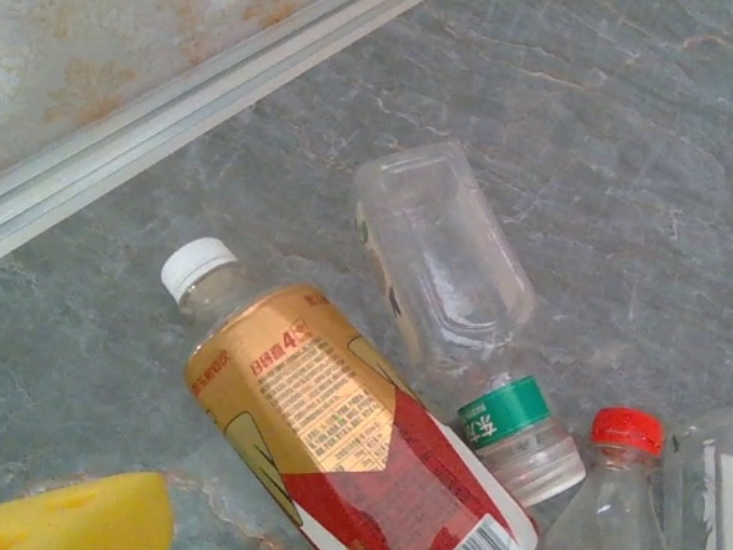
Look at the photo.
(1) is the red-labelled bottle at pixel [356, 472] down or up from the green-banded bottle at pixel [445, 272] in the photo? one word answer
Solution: down
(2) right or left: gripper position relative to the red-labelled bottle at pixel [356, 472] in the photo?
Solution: right
